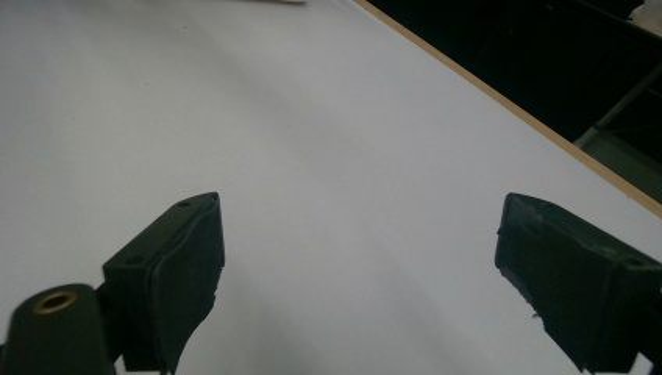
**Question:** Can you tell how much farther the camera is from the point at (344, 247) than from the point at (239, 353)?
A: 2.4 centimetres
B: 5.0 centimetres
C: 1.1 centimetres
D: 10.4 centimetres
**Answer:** B

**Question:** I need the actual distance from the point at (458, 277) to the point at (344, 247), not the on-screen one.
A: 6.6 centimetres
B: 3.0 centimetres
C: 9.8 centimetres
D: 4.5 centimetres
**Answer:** A

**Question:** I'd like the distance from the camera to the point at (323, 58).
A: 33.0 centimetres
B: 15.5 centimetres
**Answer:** A

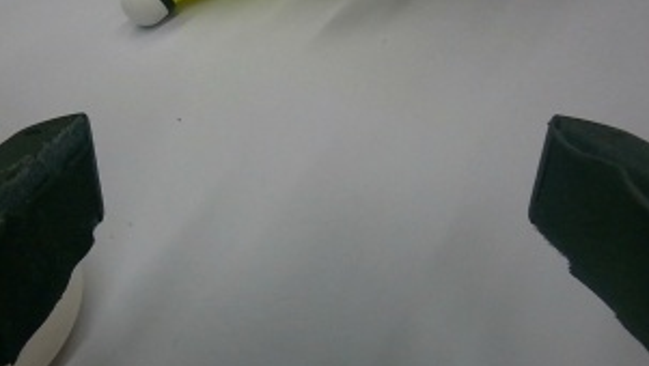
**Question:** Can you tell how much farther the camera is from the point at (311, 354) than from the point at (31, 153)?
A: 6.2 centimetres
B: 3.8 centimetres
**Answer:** A

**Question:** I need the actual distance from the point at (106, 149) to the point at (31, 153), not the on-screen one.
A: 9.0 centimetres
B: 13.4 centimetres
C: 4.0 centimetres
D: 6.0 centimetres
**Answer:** B

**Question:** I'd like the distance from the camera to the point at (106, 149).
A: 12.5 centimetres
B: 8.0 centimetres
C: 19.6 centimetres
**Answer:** C

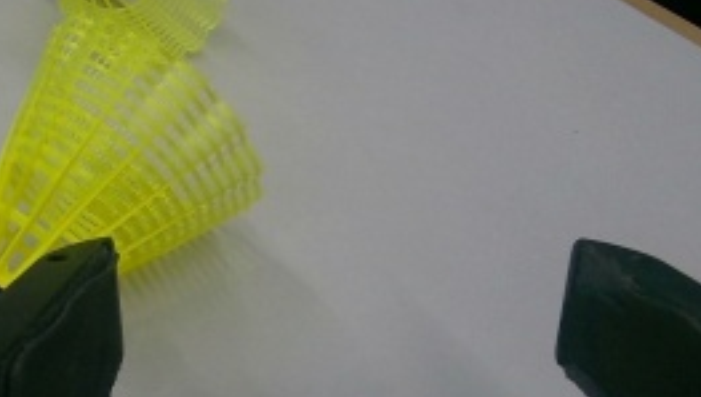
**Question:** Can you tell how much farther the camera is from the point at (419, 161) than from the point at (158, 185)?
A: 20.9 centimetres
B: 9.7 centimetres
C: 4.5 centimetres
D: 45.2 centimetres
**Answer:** B

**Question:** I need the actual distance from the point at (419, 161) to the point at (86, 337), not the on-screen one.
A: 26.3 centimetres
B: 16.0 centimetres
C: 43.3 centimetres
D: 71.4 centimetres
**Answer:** B

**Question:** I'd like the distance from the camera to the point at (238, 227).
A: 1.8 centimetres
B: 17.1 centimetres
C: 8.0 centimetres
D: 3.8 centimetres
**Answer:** B

